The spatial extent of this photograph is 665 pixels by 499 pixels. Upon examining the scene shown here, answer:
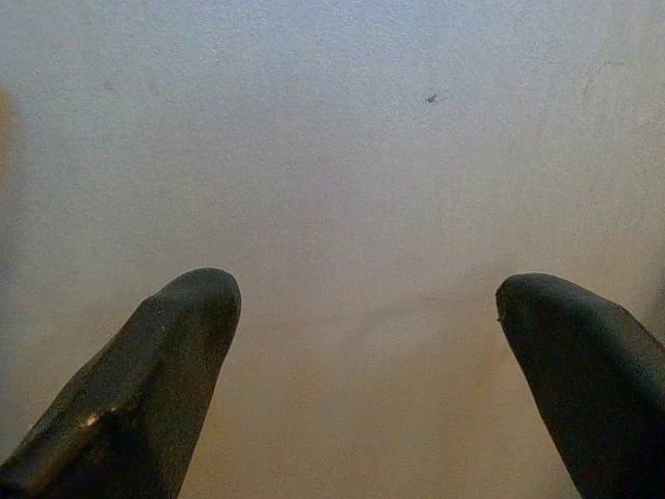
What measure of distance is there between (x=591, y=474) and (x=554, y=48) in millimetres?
286

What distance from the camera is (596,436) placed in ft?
0.231

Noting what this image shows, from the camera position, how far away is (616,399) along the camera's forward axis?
0.212 feet

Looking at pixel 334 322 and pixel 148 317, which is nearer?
pixel 148 317

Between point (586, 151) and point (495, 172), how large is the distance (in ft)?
0.235

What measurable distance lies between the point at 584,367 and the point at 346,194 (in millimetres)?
241

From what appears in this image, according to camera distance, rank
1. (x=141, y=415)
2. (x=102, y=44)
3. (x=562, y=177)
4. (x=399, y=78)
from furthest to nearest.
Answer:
(x=562, y=177), (x=399, y=78), (x=102, y=44), (x=141, y=415)

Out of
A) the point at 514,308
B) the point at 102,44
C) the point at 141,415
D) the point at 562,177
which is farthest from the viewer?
the point at 562,177

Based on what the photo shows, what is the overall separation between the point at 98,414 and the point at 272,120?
233mm

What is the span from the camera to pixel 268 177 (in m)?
0.284

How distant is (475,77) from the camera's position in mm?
280

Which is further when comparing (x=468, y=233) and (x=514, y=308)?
(x=468, y=233)

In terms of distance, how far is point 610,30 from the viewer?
0.281 m

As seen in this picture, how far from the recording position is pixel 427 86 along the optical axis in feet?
0.908

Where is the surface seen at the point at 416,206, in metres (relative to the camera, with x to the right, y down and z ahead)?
(0.059, -0.030, 0.320)

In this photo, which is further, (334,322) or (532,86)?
(334,322)

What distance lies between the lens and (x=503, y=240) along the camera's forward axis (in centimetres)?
34.4

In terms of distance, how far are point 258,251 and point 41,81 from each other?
15.7cm

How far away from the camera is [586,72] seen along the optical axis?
291 millimetres

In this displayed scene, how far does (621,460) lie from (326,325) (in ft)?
0.957

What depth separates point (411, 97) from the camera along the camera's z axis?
27.9 cm

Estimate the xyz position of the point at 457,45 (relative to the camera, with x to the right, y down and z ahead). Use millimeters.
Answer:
(76, -127, 268)

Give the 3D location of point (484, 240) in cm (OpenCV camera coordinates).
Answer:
(11.8, -0.5, 34.2)
